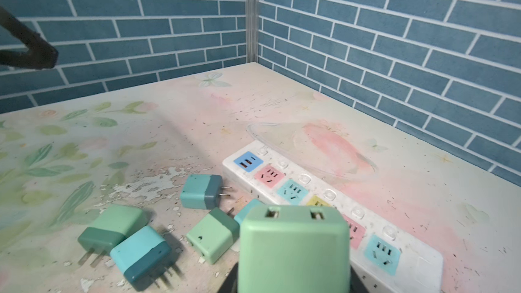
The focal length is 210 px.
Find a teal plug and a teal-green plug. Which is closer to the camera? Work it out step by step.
Teal plug: pixel (143, 256), depth ≈ 20.4 cm
Teal-green plug: pixel (203, 187), depth ≈ 27.3 cm
Compare the depths: 20.4 < 27.3
Answer: teal plug
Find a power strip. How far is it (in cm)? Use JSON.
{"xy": [398, 264], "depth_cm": 22.7}
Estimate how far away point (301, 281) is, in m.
0.069
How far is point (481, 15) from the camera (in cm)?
37.9
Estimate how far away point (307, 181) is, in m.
0.304
